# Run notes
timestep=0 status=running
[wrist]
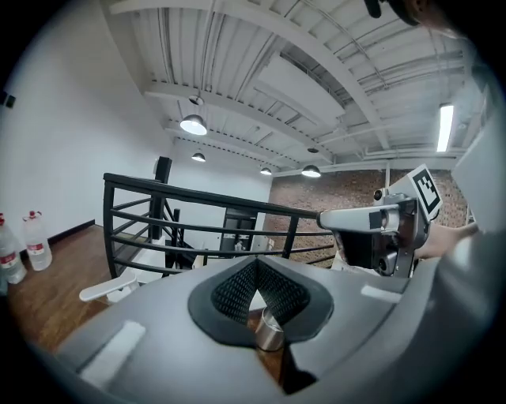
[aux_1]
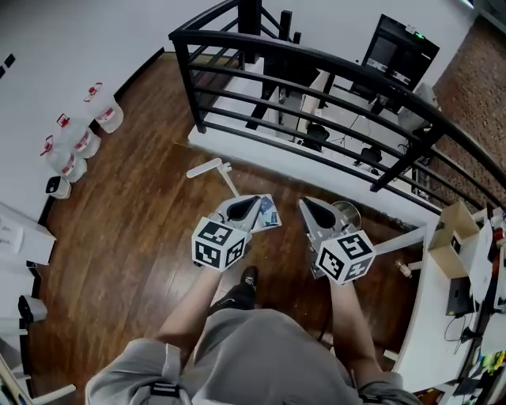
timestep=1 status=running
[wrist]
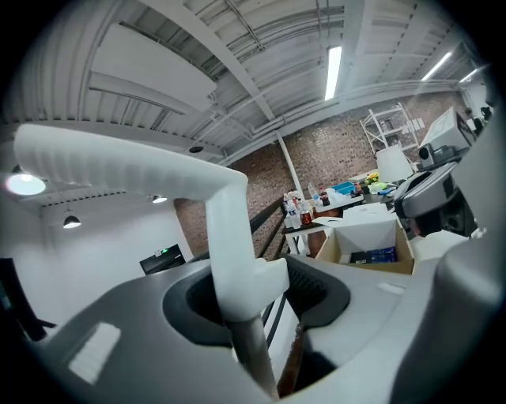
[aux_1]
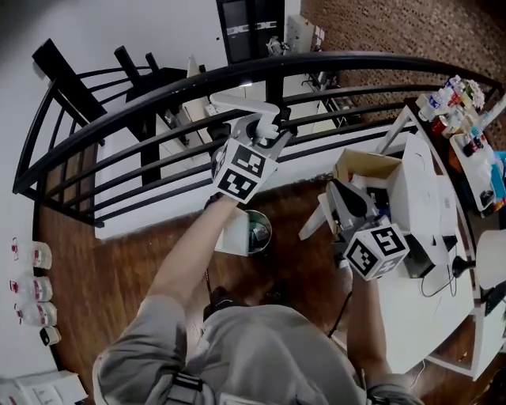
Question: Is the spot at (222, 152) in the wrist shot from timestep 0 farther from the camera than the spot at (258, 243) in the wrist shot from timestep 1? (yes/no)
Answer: yes

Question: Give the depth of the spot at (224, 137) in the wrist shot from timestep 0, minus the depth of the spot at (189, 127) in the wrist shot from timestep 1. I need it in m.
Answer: 1.81 m

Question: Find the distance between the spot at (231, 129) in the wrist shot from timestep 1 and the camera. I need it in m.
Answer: roughly 2.91 m

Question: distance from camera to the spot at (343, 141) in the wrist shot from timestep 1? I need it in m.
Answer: roughly 2.42 m

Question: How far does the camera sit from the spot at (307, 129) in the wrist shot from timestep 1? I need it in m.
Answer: roughly 2.73 m

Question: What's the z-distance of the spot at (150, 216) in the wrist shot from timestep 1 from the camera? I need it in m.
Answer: roughly 4.17 m

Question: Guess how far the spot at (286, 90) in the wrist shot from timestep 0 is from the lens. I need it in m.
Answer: roughly 1.40 m

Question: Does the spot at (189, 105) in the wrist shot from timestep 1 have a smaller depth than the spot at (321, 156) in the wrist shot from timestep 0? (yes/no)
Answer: yes

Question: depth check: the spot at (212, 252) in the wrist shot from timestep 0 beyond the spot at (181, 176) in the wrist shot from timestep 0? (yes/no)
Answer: no

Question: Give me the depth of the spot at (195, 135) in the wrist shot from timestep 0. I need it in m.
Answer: roughly 4.26 m

